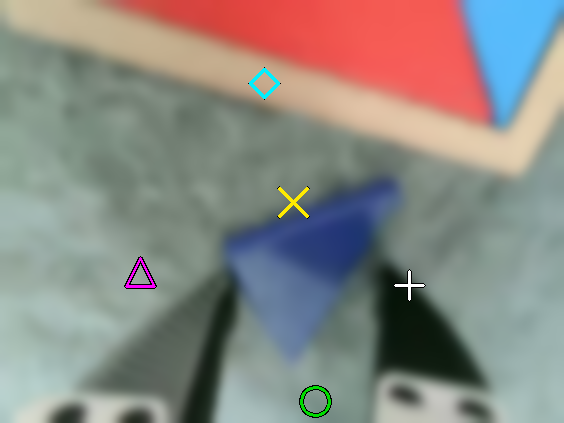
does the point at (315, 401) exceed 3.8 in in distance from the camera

yes

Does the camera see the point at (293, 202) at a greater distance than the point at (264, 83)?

yes

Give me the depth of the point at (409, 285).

4.2 in

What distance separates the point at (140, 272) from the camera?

4.7 in

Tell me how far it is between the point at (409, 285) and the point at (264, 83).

2.5 in

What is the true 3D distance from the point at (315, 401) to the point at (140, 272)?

3.3 in

